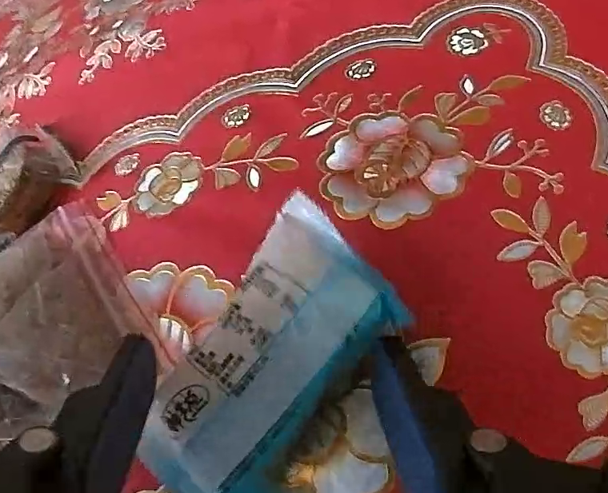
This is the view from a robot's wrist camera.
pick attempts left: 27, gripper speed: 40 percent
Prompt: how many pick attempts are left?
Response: there are 27 pick attempts left.

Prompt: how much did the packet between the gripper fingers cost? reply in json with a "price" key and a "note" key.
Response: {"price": null, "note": "can't tell the price from the photo"}

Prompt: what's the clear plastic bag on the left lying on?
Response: the red cloth

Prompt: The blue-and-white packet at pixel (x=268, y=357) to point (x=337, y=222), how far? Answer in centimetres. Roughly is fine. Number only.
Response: 5

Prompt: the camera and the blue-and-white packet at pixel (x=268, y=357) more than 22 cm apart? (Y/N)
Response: N

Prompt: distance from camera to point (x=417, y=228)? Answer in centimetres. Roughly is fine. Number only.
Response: 14

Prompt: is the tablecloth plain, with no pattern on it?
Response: no, it has a flower pattern on it.

